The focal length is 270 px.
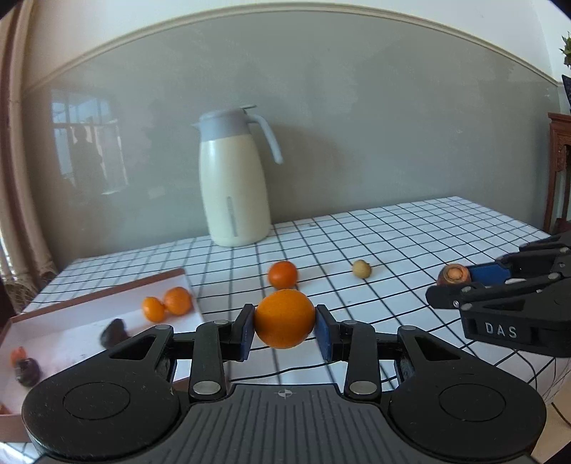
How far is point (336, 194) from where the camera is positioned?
2.192ft

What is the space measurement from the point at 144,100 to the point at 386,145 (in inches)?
24.78

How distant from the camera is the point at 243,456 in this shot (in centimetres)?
3.9

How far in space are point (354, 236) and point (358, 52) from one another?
486 millimetres

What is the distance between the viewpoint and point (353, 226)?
0.57 metres

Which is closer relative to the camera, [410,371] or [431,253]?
[410,371]

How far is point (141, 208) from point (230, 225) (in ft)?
0.91

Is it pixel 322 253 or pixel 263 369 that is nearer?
pixel 263 369

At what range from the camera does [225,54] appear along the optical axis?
505mm

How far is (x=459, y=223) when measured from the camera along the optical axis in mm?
512

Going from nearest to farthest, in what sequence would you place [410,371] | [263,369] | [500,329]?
[410,371], [500,329], [263,369]

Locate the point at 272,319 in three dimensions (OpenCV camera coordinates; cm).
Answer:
(-0.7, 3.7, 13.1)

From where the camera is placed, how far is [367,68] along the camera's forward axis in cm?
55.9

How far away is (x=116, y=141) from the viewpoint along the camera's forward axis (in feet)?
1.75

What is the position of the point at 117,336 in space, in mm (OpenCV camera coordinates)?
(-205, 110, 266)

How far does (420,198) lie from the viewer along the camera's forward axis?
0.71m

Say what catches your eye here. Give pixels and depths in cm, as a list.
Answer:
- cream thermos jug (234, 178): 48.9 cm
- small tan fruit (361, 268): 36.5 cm
- brown box (98, 296): 31.6 cm
- tangerine (283, 274): 36.0 cm

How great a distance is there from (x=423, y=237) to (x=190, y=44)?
0.69 m
